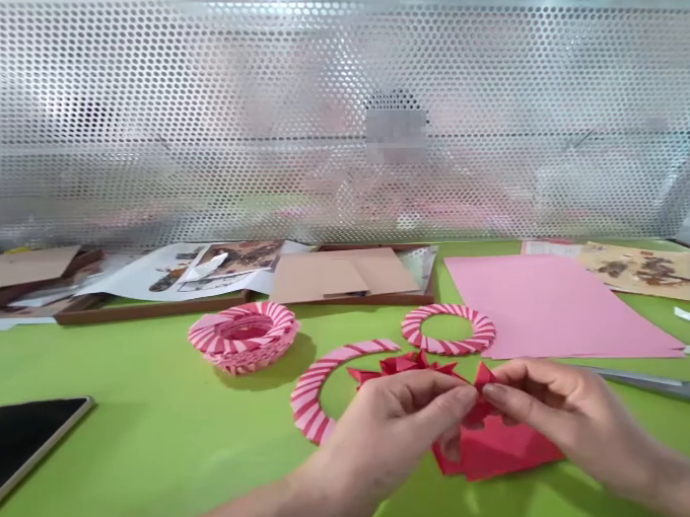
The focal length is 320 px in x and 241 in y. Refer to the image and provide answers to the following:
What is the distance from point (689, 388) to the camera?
0.24 metres

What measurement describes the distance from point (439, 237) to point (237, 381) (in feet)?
1.68

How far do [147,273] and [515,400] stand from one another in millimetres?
587

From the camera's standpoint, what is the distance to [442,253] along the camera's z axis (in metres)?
0.59

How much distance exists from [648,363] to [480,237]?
0.44 m

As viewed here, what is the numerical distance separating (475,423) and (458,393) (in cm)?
3.1

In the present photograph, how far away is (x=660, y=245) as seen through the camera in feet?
1.73

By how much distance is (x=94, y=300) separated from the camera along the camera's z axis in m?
0.51

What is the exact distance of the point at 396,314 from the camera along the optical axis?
1.393 feet

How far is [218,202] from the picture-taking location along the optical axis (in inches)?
38.18

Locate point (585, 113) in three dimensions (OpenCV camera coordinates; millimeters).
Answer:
(752, -611, 853)

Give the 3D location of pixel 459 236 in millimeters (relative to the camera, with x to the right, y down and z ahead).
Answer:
(258, -66, 683)

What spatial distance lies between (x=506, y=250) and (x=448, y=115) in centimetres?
71.4

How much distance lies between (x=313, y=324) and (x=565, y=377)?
313 mm

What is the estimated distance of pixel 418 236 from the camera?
0.70 m

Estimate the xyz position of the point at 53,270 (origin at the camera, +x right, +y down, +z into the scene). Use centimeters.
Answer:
(-44.0, 2.1, 59.2)

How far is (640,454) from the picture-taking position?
0.15m

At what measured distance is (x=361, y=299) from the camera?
1.408ft
